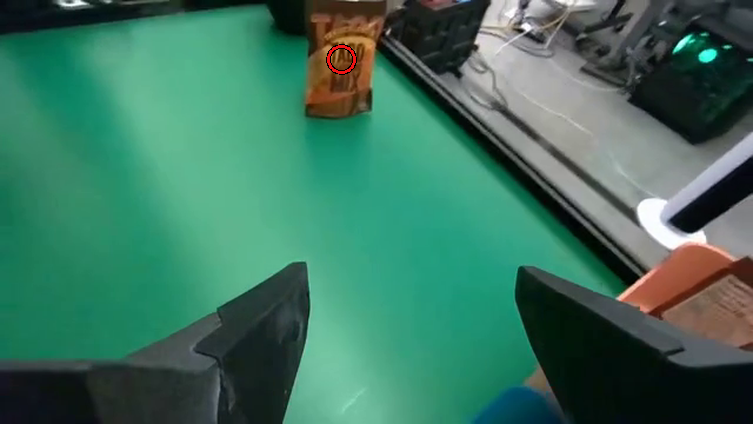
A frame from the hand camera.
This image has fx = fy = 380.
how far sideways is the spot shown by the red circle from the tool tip Left 4.9 centimetres
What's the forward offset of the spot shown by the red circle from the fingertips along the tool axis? 30.9 centimetres
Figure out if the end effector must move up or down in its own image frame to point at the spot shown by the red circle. Up
